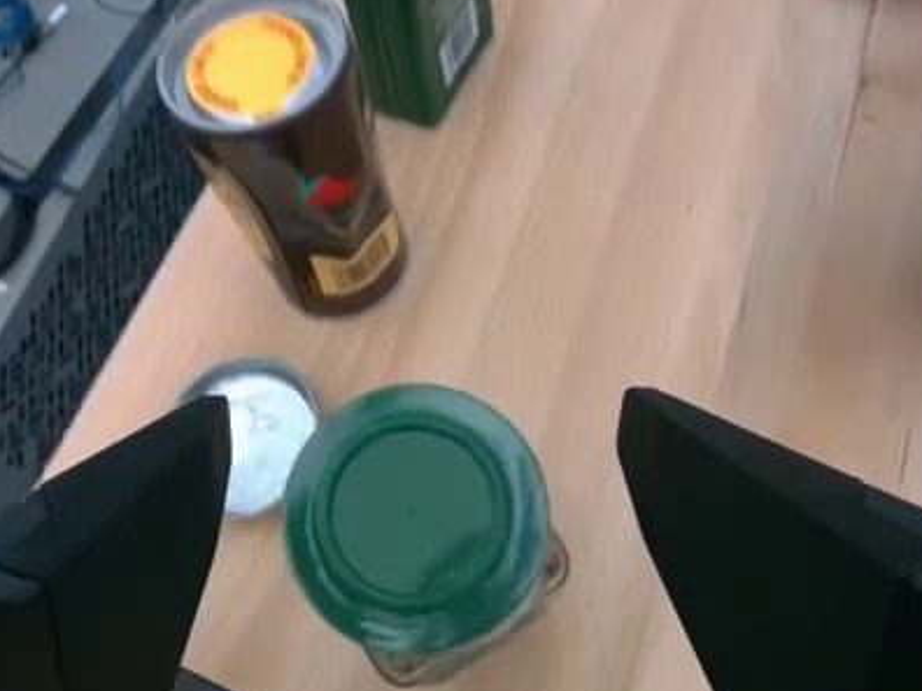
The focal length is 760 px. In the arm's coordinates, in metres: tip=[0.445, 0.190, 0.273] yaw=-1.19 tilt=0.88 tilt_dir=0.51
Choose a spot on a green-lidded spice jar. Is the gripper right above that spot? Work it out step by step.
Green-lidded spice jar: pixel (424, 545)
Where the gripper would land: (446, 468)
Gap right in the image: about -0.004 m
Gap up in the image: about -0.012 m
Image right, in the arm's axes = (cos(yaw), sin(yaw)) = (cos(-1.19), sin(-1.19)) = (0.372, -0.928)
Image up, in the arm's axes = (-sin(yaw), cos(yaw)) = (0.928, 0.372)
Move = gap right * image right + gap up * image up = -0.004 * (0.372, -0.928) + (-0.012) * (0.928, 0.372) = (-0.013, -0.001) m
New position = tip + move = (0.445, 0.190) + (-0.013, -0.001) = (0.432, 0.189) m
Length of the move = sqrt((-0.013)^2 + (-0.001)^2) = 0.013 m
Lined up (within 0.02 m)? 0.013 < 0.02, so yes
